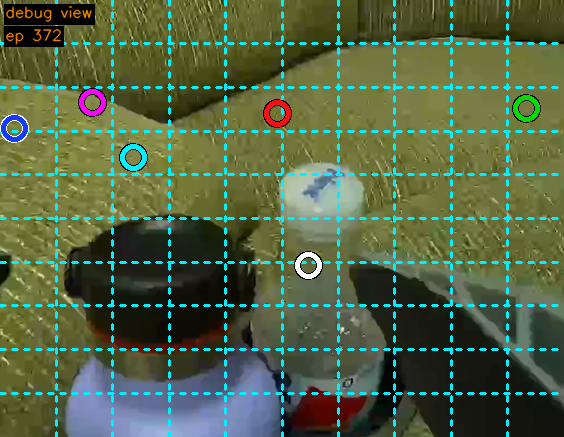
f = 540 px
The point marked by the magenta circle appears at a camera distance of 365 mm.
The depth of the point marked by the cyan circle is 313 mm.
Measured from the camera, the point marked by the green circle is 614 mm away.
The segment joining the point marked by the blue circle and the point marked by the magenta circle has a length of 63 mm.
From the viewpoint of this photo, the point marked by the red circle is 606 mm away.
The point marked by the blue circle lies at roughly 325 mm from the camera.
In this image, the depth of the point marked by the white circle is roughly 237 mm.
